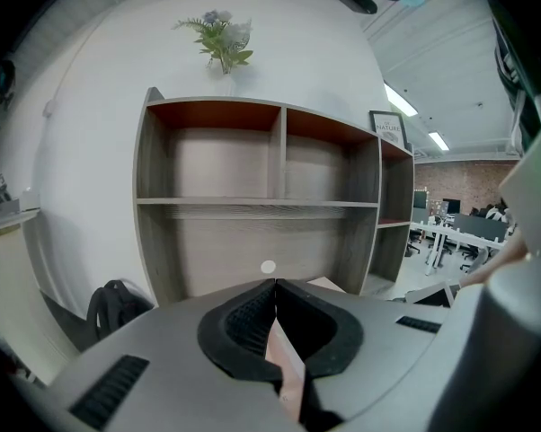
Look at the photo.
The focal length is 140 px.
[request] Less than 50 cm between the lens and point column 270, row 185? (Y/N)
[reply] Y.
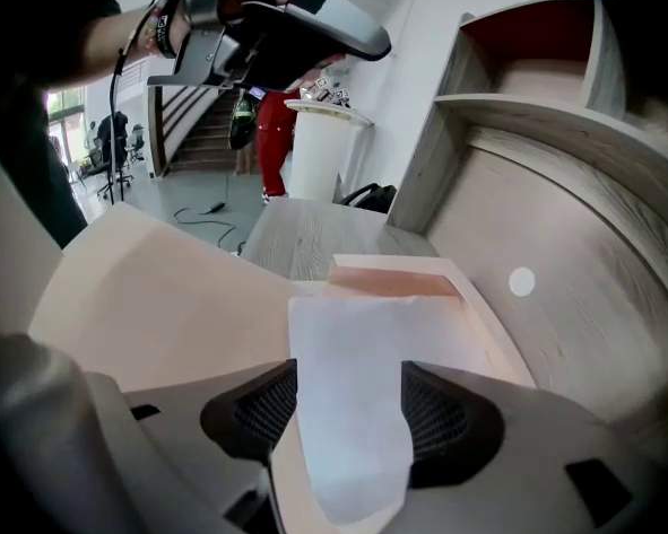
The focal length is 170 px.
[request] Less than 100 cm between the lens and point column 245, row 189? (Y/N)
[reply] N.
